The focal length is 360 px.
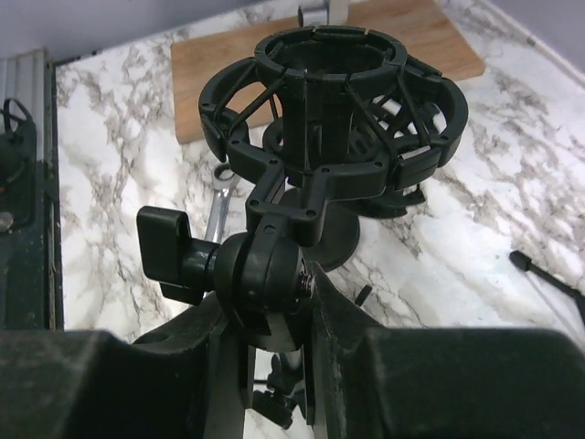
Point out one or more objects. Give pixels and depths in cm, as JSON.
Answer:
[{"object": "wooden board", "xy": [203, 59], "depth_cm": 56.4}, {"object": "shock mount", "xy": [334, 101], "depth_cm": 16.5}, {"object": "black swivel joint", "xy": [266, 275], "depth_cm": 9.2}]

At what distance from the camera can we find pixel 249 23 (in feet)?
2.047

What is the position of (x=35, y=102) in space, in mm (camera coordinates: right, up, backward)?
(-417, 190, -569)

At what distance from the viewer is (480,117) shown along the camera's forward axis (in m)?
0.469

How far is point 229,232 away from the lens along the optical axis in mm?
418

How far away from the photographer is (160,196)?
453mm

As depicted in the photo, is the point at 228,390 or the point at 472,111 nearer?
the point at 228,390

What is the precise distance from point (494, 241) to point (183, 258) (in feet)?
1.205

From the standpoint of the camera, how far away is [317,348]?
0.084m

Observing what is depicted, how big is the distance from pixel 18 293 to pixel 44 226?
0.088m

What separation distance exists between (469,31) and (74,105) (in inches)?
24.92

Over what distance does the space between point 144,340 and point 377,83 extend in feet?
0.484

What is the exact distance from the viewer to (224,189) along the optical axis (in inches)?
17.23

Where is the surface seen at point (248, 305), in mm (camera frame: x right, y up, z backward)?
(-12, -22, -94)

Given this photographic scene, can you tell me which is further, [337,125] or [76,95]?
[76,95]

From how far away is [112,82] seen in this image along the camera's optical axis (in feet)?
1.899

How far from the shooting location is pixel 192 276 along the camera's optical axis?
10.8 cm
